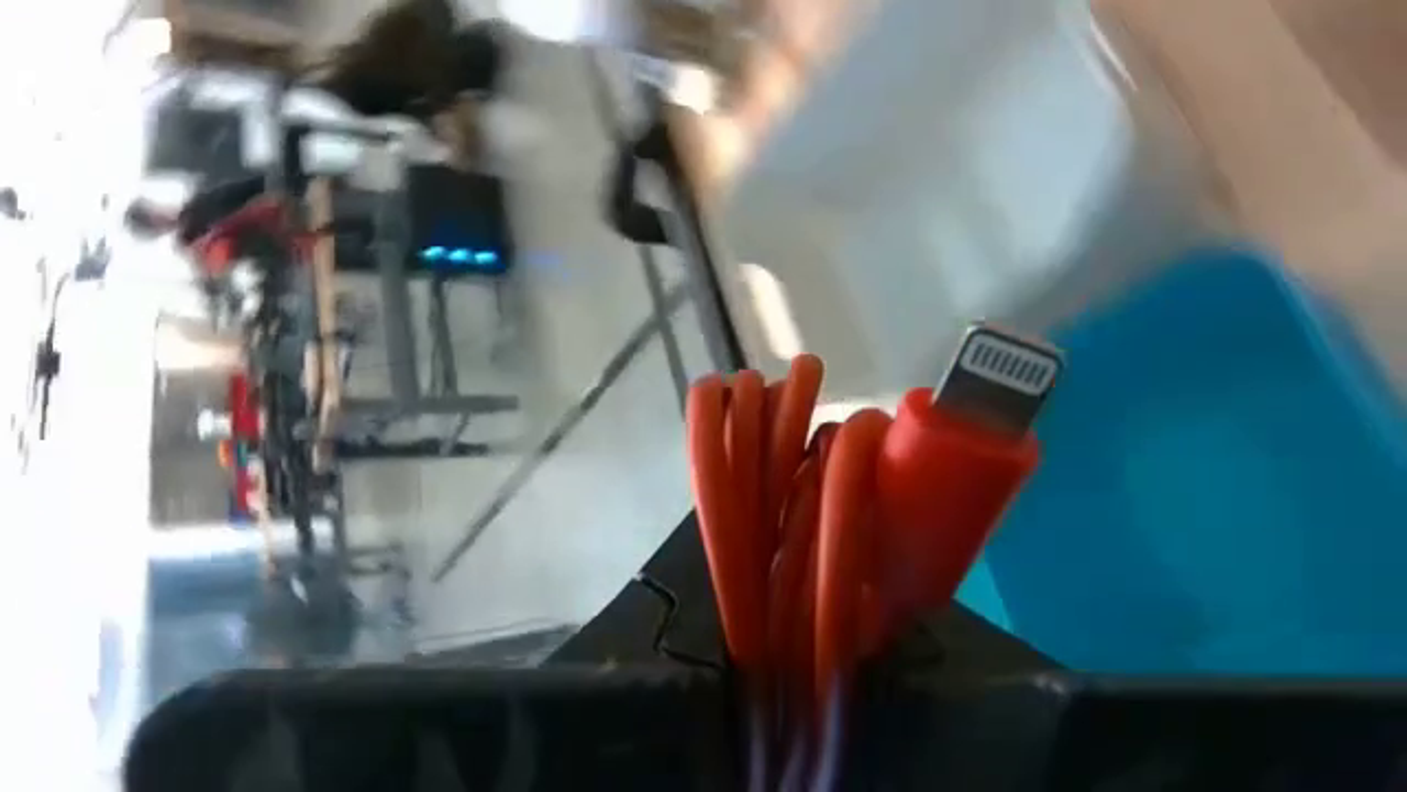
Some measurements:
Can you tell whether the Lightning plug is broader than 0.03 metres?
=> No
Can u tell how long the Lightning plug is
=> ~0.029 metres
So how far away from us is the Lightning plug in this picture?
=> ~0.074 metres
